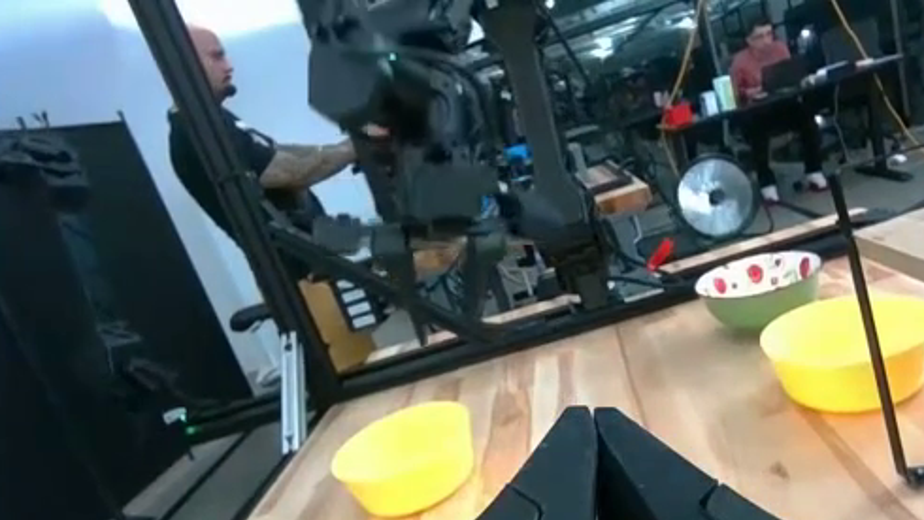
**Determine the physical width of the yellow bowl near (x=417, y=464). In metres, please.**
0.104 meters.

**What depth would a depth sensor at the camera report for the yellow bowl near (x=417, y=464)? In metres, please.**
0.470 meters.

